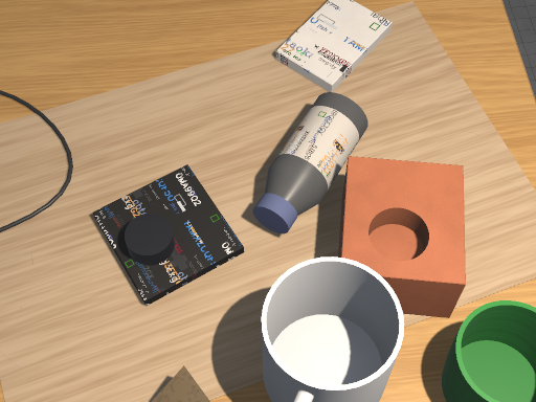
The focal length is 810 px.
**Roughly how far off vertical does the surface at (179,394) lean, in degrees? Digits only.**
53

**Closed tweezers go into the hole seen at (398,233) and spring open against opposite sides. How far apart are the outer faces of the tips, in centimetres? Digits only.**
4.0

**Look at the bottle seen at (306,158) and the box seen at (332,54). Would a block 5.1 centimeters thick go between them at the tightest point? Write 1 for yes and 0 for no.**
0

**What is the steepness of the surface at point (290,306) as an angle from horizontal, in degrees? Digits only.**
90

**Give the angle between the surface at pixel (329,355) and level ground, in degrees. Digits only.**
0

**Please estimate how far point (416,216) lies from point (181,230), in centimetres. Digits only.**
17.0

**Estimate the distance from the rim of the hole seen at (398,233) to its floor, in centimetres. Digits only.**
2.3

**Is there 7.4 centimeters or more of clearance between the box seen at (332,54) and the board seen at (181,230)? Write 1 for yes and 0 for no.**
1

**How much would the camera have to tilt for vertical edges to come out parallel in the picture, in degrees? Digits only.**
59

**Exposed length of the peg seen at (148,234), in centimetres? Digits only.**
1.6

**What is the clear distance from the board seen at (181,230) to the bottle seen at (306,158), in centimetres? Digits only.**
1.9

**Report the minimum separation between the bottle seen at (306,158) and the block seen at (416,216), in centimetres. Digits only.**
0.8

